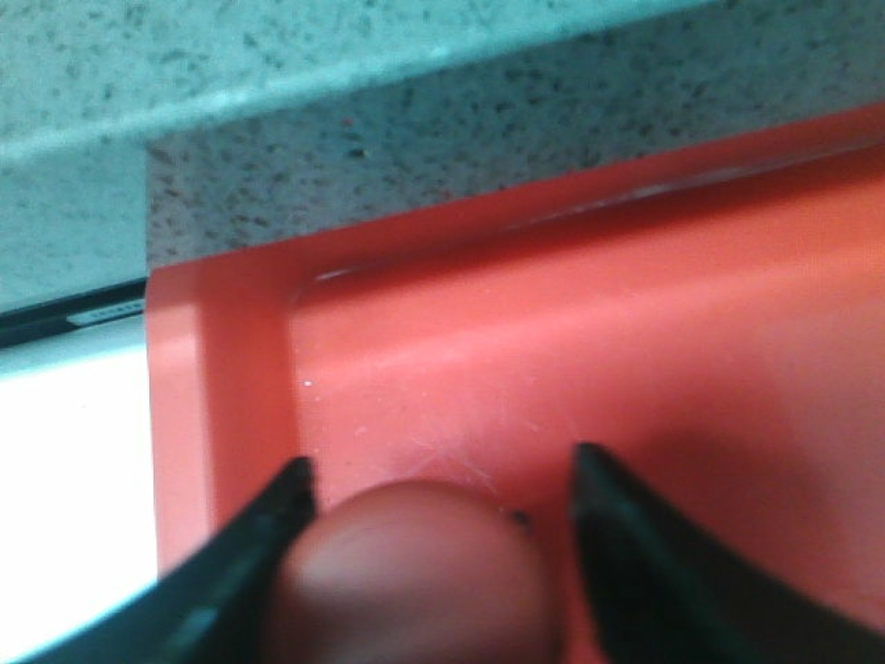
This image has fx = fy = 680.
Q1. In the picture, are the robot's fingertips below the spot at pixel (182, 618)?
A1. no

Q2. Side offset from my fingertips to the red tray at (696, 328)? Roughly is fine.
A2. 6 centimeters to the right

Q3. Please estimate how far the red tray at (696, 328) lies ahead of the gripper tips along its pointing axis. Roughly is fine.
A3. roughly 6 centimeters

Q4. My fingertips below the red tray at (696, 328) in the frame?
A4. yes

